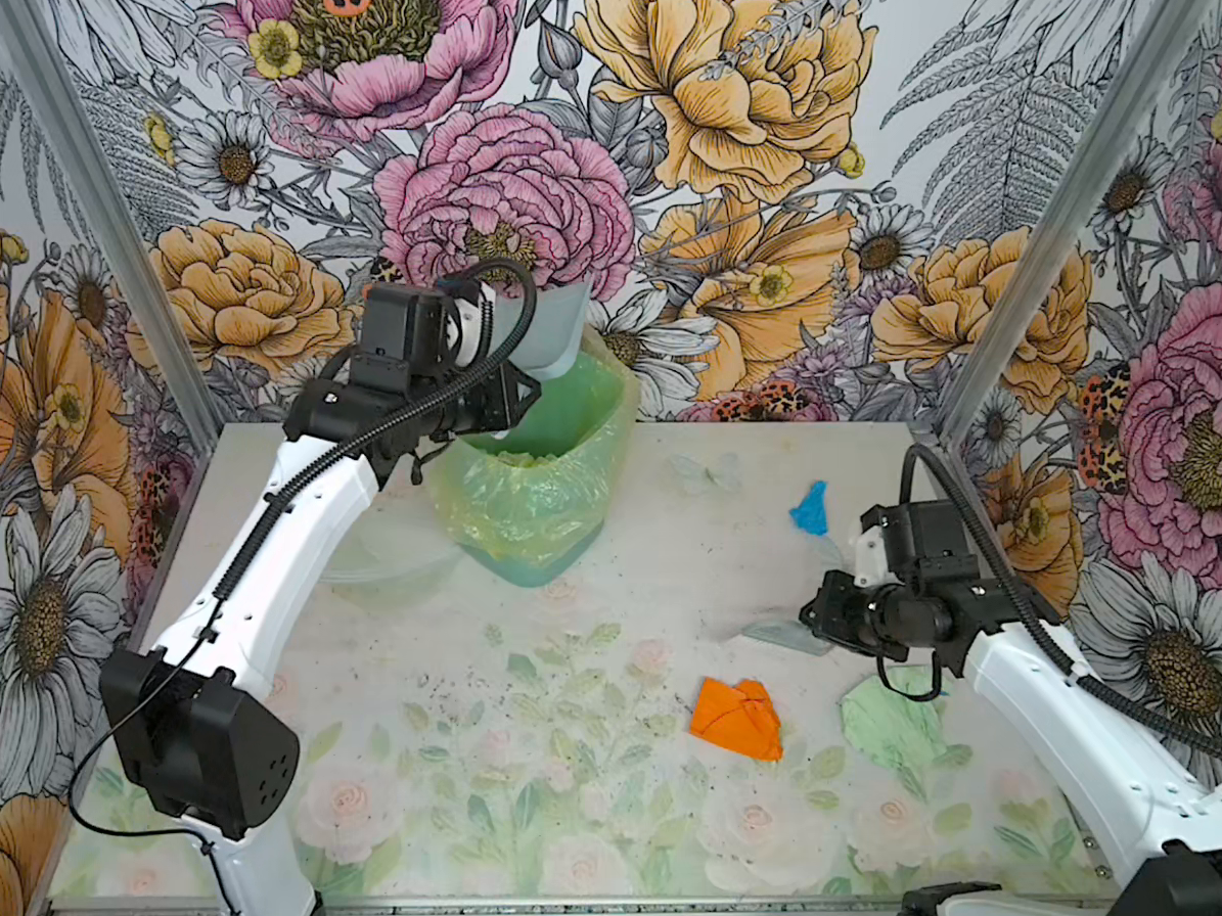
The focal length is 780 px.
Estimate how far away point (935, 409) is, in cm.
127.3
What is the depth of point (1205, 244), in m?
0.798
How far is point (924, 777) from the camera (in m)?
0.888
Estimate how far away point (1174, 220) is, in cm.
84.0
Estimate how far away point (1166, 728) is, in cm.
46.8
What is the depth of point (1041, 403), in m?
1.065
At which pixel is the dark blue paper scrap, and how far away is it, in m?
(811, 515), 1.120 m
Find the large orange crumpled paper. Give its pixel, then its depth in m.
(742, 719), 0.922 m
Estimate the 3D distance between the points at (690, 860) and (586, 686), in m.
0.227
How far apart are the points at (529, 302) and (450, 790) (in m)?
0.559
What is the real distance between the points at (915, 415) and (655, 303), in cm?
50.6
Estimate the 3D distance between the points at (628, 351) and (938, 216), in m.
0.440
